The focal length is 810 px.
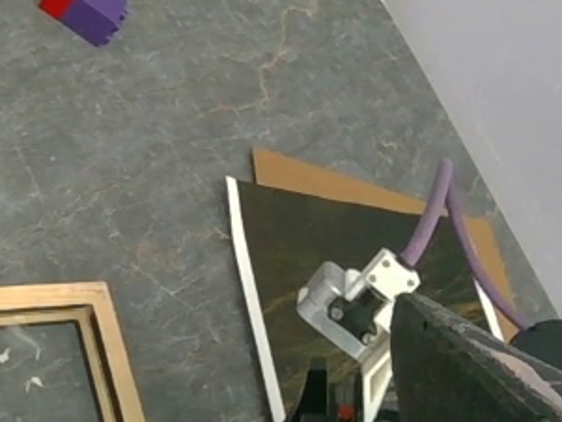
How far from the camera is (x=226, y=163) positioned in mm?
664

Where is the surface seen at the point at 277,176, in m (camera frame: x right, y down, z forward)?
(-0.006, -0.029, 0.691)

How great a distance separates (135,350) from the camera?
52.0 cm

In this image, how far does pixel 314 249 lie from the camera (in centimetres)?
67.6

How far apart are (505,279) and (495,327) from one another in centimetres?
7.3

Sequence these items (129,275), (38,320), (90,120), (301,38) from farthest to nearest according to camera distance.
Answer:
(301,38)
(90,120)
(129,275)
(38,320)

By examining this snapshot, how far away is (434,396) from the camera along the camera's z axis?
5.06 inches

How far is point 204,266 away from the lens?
59.3cm

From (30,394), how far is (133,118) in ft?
0.804

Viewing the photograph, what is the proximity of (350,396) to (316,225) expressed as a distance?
1.016 feet

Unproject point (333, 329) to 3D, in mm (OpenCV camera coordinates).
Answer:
(23, 56, 386)

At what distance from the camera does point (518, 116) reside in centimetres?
92.5

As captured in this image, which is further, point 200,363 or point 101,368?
point 200,363

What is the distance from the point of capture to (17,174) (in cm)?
52.6

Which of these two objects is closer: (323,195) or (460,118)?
(323,195)

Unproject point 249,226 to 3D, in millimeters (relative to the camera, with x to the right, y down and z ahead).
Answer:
(-27, 13, 641)

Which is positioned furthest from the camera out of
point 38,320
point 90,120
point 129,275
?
point 90,120

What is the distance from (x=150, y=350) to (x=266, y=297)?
119 mm

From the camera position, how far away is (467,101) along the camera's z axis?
0.958 meters

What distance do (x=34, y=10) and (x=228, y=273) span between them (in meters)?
0.254

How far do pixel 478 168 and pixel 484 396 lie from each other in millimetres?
847

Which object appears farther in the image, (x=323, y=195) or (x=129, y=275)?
(x=323, y=195)

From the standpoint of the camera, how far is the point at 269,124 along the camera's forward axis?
28.52 inches
